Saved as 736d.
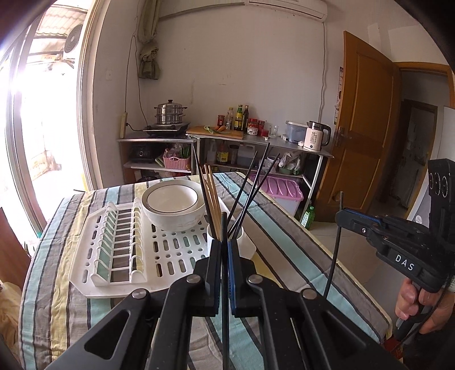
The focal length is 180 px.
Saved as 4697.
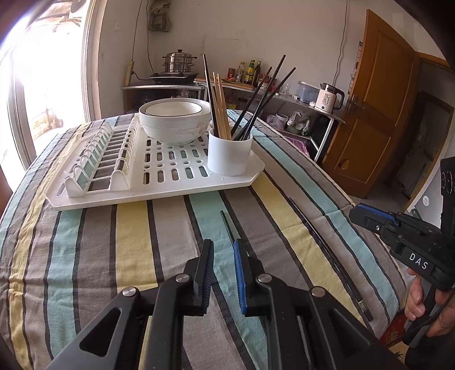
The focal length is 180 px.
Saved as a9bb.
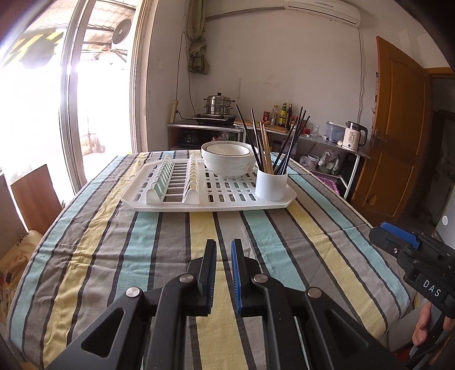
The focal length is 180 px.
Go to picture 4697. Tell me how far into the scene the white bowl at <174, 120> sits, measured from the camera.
Somewhere near 26.3cm.
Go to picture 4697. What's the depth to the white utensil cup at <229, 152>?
Depth: 24.6cm.
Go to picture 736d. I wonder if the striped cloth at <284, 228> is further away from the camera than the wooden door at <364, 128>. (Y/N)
N.
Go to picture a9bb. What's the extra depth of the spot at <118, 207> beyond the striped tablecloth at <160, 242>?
I'd say 6.8cm.
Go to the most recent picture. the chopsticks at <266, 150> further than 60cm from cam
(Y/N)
N.
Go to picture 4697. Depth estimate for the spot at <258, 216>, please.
Roughly 23.9cm from the viewpoint.
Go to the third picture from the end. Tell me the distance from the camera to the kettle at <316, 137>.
It's about 117.0cm away.
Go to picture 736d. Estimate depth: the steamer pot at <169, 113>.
It's about 131.9cm away.
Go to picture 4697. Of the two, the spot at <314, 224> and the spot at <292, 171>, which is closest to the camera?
The spot at <314, 224>, by the look of it.
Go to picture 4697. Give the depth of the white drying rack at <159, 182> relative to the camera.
Roughly 24.9cm.
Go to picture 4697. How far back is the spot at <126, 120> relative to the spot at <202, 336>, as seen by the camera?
The gap is 31.4cm.
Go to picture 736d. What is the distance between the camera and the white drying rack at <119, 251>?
Around 31.6cm.
